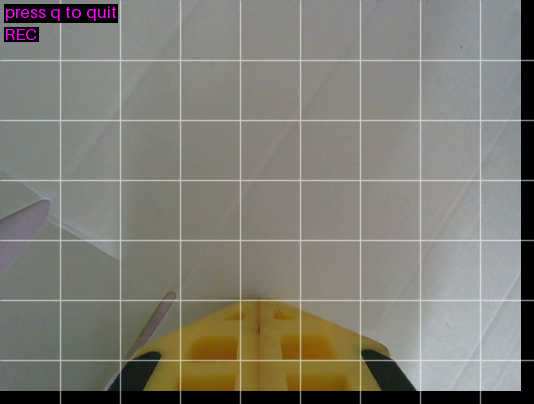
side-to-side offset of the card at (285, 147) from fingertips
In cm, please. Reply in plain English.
Relative to the jaws, the side-to-side position of the card at (285, 147) is 0.8 centimetres right.

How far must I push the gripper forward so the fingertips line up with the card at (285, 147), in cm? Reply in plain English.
The card at (285, 147) lies ahead of the gripper tips, along the gripper axis, by 2.0 centimetres.

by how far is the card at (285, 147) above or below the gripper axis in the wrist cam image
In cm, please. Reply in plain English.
The gripper-frame vertical offset from the gripper line to the card at (285, 147) comes out to 4.5 centimetres up.

